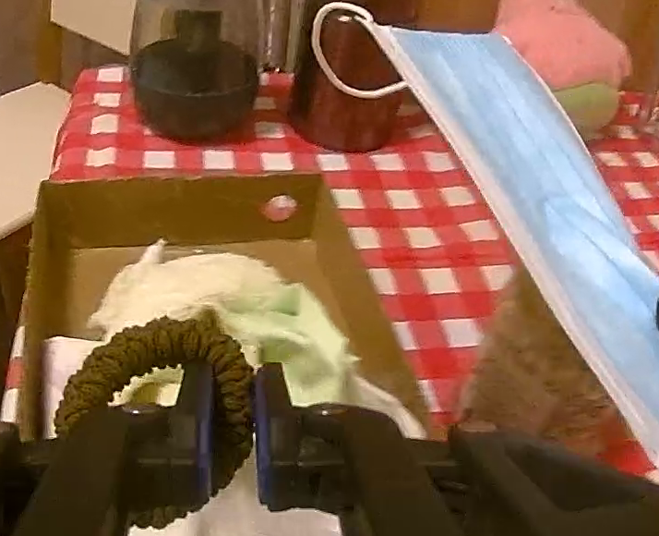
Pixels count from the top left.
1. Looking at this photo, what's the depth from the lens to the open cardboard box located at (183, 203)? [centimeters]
49
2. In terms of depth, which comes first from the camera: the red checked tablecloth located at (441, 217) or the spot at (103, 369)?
spot at (103, 369)
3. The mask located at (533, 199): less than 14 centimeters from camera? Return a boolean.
False
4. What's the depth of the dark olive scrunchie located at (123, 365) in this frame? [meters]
0.14
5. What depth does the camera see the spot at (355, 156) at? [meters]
0.65
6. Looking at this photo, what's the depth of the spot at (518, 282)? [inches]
14
